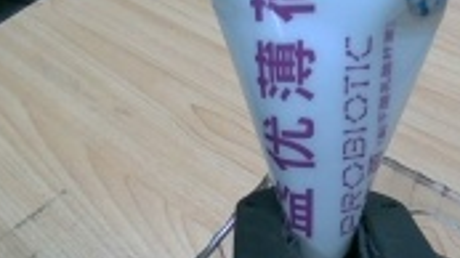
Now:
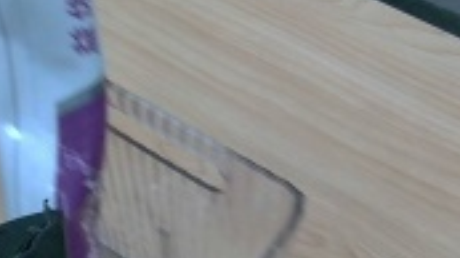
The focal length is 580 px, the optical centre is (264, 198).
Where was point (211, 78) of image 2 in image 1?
[434, 140]
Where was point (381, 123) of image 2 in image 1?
out of view
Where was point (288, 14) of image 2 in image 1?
out of view
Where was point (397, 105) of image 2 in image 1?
out of view
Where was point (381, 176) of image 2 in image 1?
out of view
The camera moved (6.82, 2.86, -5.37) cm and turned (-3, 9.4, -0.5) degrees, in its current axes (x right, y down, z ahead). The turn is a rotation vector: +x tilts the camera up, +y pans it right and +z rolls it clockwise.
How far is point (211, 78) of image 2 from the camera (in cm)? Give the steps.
Same point in image 1: (434, 140)
Lens distortion: small
Without the rotation = (434, 140) rotated by (3, -9.4, 0.5) degrees = (336, 113)
Disparity in x = 336 − 211 = 125 px
Pixels from centre = 336 − 264 = 72 px
Depth = (focal length × move right − pixels from centre × move ahead) ÷ disparity = (580 × 6.82 − 72 × (-5.37)) ÷ 125 = (3955.6 − (-386.64)) ÷ 125 = 4342.24 ÷ 125 = 34.7 cm
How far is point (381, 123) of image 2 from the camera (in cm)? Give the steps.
Same point in image 1: out of view, so can't triangulate
Estimated depth ≈ 33.2 cm
